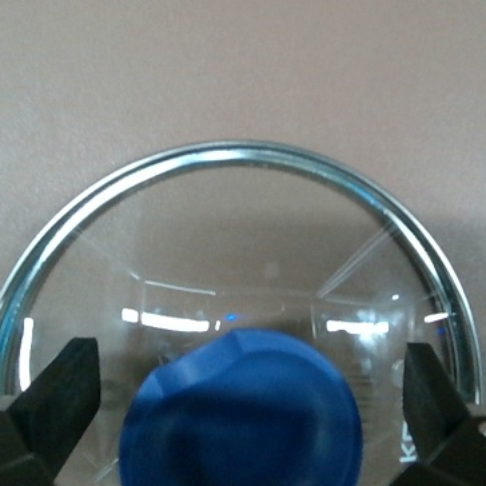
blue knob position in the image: (x=242, y=415)
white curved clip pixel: not found
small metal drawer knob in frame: no
